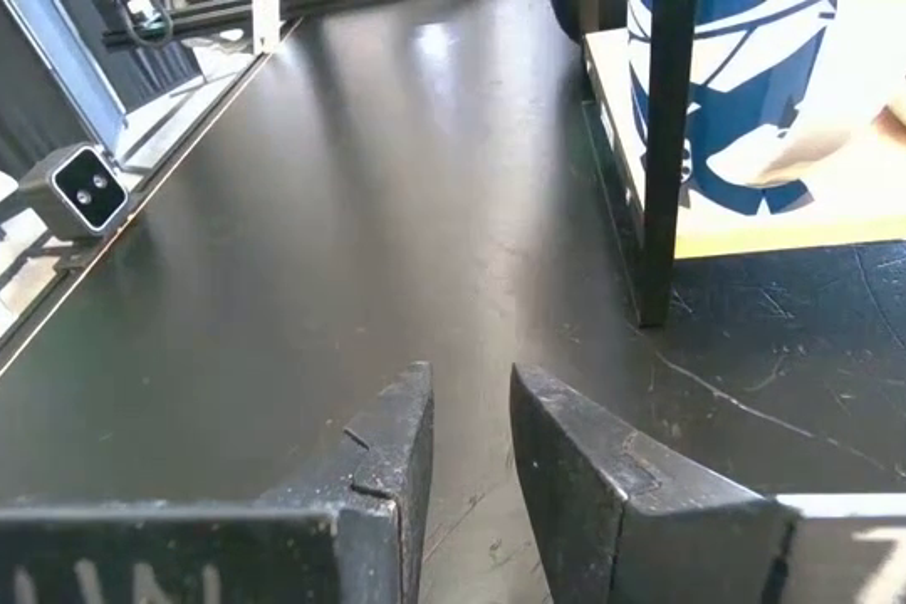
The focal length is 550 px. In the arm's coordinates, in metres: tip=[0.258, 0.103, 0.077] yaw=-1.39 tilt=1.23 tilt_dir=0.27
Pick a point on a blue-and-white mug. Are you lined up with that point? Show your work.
Blue-and-white mug: pixel (797, 59)
Going straight down, the gripper lands at: (529, 570)
Offset right in the picture ≈ 0.090 m
Offset up in the picture ≈ 0.076 m
Picture right, in the arm's axes = (cos(yaw), sin(yaw)) = (cos(-1.39), sin(-1.39)) = (0.180, -0.984)
Picture up, in the arm's axes = (-sin(yaw), cos(yaw)) = (0.984, 0.180)
Move = offset right × picture right + offset up × picture up = 0.090 × (0.180, -0.984) + 0.076 × (0.984, 0.180) = (0.091, -0.075) m
Goal = tip + move = (0.258, 0.103) + (0.091, -0.075) = (0.349, 0.028) m
Length of the move = √(0.091² + (-0.075)²) = 0.118 m
Lined up (within 0.02 m)? 0.118 ≥ 0.02, so no
